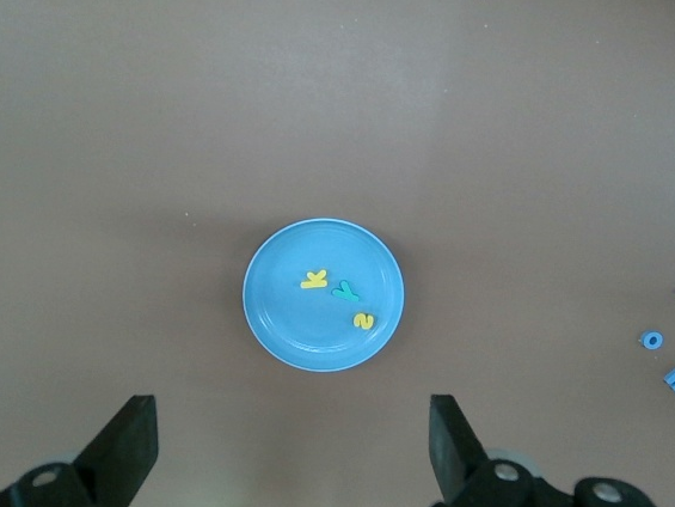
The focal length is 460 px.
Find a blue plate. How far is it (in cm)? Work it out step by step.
Position in the image: (311, 319)
Endpoints: (243, 295), (403, 295)
Apparent size = 403 - 243 = 160 px
Actual size ≈ 19.8 cm
Depth = focal length · actual size / apparent size = 460 · 19.8 / 160 = 56.9 cm
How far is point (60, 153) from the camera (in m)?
0.553
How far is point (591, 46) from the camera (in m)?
0.539
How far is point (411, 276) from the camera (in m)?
0.591
